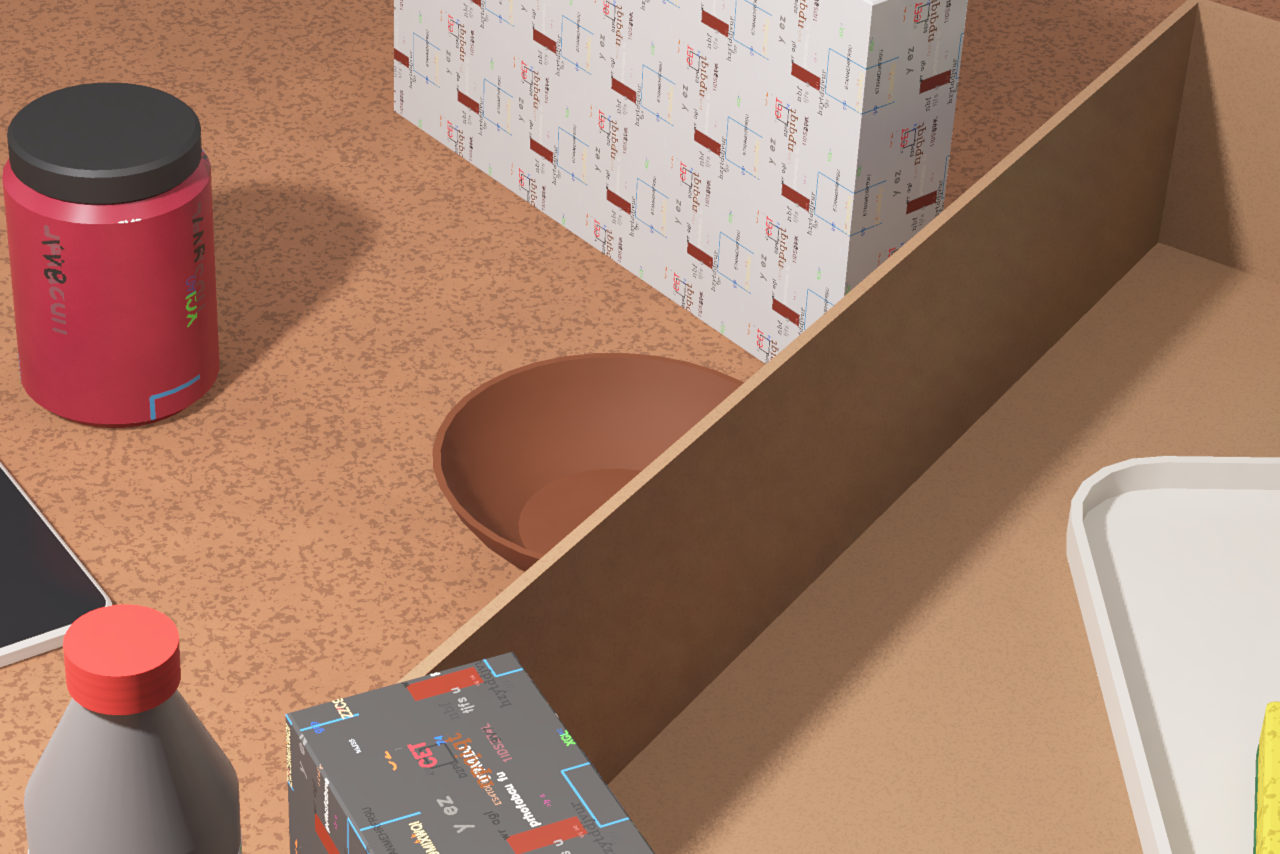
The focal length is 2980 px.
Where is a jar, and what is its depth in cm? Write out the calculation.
Position in the image: (111, 254)
Opposite edges: (101, 82), (121, 427)
Size in pixels = sqrt((121 - 101)^2 + (427 - 82)^2) = 346 px
True size: about 13.3 cm
Distance from the camera = focal length * true size / size in pixels = 2980 * 13.3 / 346 = 114.5 cm
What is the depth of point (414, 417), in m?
1.179
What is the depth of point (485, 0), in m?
1.291
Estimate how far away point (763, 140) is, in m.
1.171
